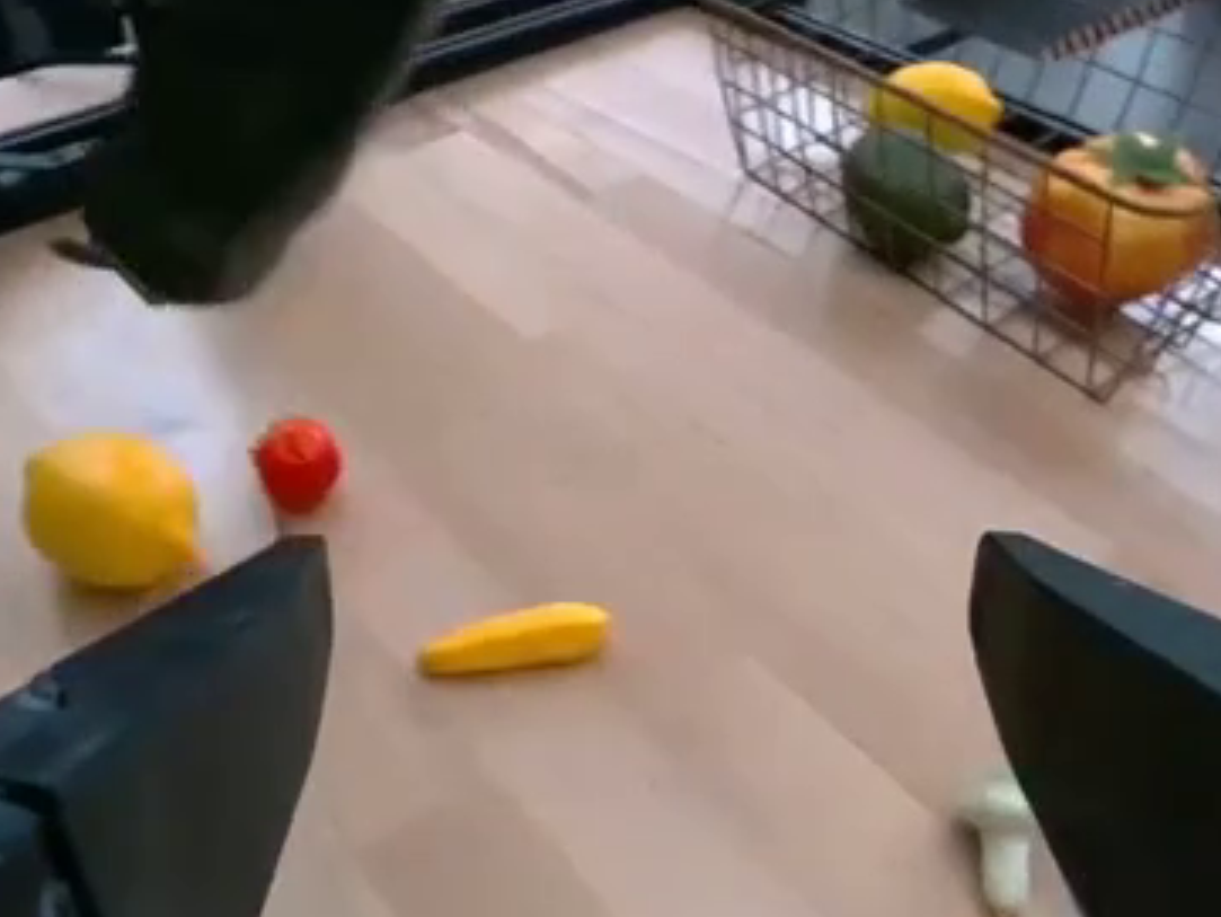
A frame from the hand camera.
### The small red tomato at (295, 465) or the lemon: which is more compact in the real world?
small red tomato

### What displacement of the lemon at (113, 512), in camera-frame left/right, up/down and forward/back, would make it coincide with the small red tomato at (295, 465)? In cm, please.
5.5 right; 1.4 up; 4.0 forward

